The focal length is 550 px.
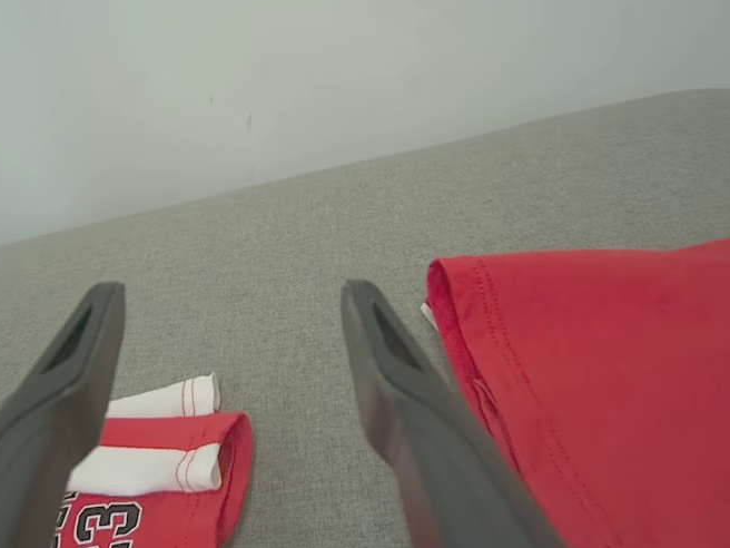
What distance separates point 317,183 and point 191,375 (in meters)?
0.205

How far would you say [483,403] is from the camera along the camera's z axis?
0.767ft

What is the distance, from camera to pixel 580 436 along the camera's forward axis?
21.5 cm

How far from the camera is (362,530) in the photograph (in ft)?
0.733

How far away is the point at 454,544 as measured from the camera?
69 mm

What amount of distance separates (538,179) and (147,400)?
0.921ft

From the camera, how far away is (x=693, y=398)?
22.2cm

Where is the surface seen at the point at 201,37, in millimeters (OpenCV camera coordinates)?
(-157, -232, 505)

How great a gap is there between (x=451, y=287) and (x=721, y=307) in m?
0.101

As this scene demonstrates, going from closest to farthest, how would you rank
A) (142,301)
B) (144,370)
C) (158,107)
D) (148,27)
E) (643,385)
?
(643,385) → (144,370) → (142,301) → (148,27) → (158,107)

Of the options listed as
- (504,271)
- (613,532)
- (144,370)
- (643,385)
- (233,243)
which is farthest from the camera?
(233,243)

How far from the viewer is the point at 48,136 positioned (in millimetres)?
544

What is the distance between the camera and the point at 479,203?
1.219 feet

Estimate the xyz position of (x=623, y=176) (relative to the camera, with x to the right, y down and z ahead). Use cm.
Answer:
(15.9, -6.2, 37.7)

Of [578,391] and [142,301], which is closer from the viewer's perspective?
[578,391]

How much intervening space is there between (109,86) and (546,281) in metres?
0.474

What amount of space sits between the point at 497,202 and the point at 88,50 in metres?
0.417

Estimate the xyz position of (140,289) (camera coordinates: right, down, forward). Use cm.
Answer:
(-14.9, 1.1, 34.8)

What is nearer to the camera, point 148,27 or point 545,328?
point 545,328

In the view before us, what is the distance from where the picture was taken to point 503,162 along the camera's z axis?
1.362ft

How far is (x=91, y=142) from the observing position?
21.86 inches

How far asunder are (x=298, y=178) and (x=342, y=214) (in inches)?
3.13

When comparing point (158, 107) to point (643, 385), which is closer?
point (643, 385)
